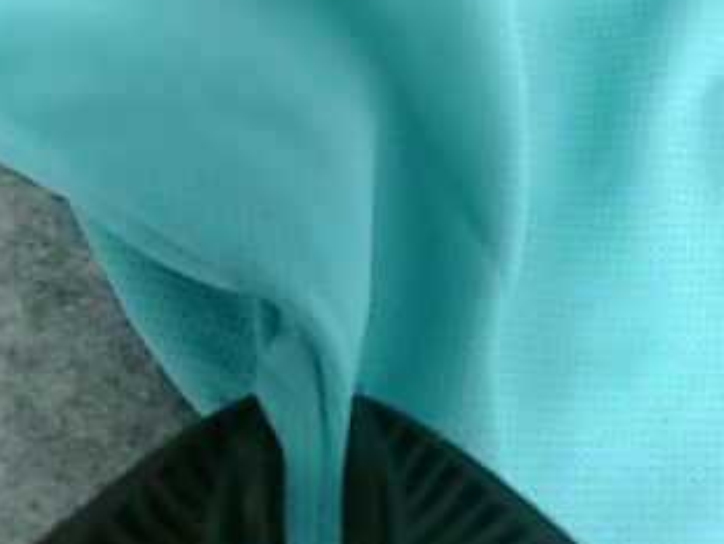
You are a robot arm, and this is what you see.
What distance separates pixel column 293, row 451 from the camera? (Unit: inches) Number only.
5.1
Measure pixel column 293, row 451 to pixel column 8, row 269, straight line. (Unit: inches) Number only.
2.1
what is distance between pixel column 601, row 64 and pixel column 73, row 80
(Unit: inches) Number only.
2.8
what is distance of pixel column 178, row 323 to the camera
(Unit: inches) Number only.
5.5
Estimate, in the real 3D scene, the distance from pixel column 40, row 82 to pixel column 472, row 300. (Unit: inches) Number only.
2.5
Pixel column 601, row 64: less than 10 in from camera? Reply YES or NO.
YES
